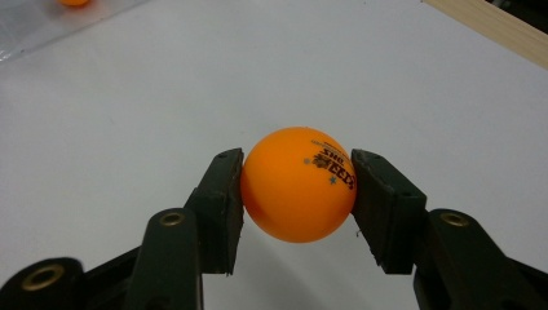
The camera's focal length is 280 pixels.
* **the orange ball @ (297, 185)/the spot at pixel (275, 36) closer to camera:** the orange ball @ (297, 185)
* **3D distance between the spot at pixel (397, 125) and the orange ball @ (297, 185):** 6.4 inches
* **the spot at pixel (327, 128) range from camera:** 7.9 inches
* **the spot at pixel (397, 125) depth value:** 8.1 inches
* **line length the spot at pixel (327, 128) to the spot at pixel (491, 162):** 4.6 inches
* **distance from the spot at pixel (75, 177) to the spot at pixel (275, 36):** 7.3 inches
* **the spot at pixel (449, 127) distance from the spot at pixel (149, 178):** 8.5 inches
